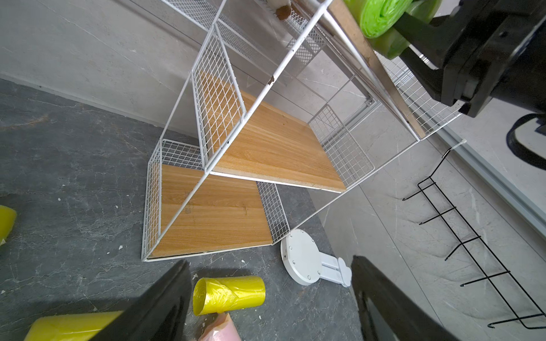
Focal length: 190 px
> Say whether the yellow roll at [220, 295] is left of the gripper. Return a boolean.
true
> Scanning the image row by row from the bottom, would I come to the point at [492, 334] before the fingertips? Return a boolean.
true
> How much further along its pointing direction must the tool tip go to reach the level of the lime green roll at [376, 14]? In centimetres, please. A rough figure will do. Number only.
10
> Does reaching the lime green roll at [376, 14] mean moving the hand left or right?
right
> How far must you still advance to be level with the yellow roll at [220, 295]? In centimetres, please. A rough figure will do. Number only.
13
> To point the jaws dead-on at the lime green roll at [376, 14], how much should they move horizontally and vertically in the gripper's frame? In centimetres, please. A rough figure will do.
right: 7, then up: 12
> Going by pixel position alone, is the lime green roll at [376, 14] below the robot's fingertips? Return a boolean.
false
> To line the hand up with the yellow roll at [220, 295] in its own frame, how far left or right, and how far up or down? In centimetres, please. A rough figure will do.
left: 9, then down: 24
